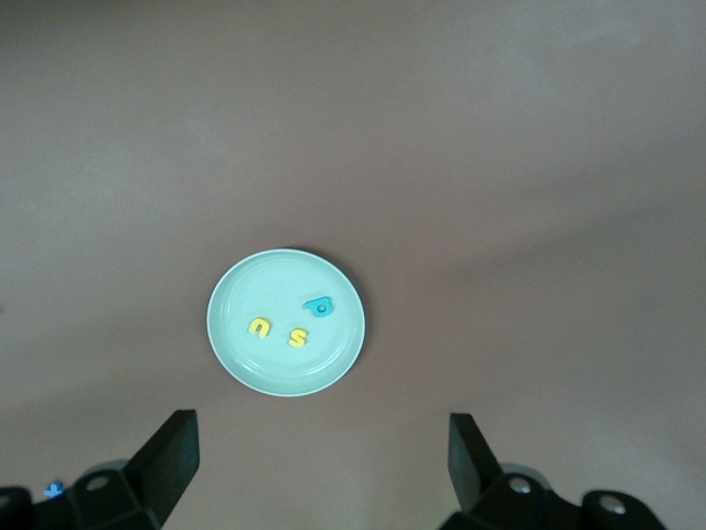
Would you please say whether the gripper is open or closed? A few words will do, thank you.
It is open.
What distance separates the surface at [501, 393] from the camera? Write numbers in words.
Sixty centimetres.
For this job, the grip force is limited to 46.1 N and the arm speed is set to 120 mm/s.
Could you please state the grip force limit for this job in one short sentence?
The grip force limit is 46.1 N.
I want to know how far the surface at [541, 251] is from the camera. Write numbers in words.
Fifty-five centimetres.
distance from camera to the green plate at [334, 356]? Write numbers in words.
Fifty-seven centimetres.
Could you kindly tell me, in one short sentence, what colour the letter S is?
The letter S is yellow.
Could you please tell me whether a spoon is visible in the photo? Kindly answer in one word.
No
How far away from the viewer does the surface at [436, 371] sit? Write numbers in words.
Fifty-nine centimetres.
